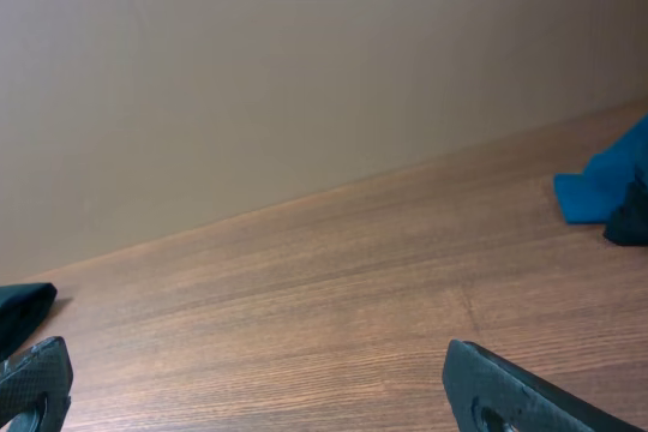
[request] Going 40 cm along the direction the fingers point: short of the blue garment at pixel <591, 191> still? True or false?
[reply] False.
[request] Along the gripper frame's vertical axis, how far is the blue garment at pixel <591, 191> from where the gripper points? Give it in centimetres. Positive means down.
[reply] 6
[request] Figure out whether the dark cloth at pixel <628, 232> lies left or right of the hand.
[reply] right
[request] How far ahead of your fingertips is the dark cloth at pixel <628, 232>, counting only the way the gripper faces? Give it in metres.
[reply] 0.21
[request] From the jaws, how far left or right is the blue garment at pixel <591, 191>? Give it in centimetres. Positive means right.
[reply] 31
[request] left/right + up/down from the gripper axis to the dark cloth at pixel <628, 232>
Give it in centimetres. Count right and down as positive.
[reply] 29, 7
